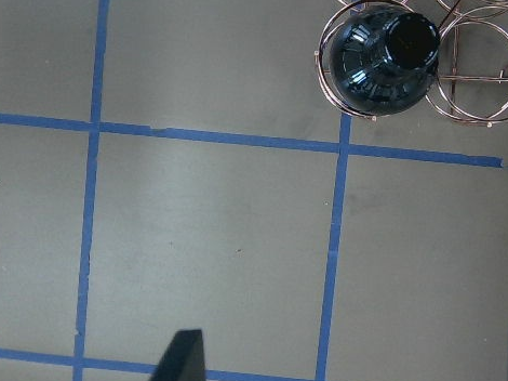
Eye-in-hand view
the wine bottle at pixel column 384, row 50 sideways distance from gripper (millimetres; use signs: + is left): -19
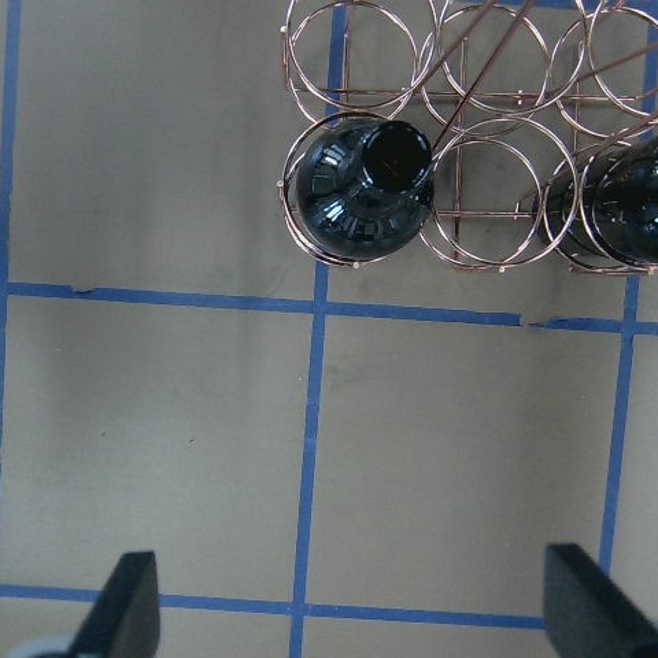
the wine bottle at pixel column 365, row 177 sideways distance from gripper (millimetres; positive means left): -12
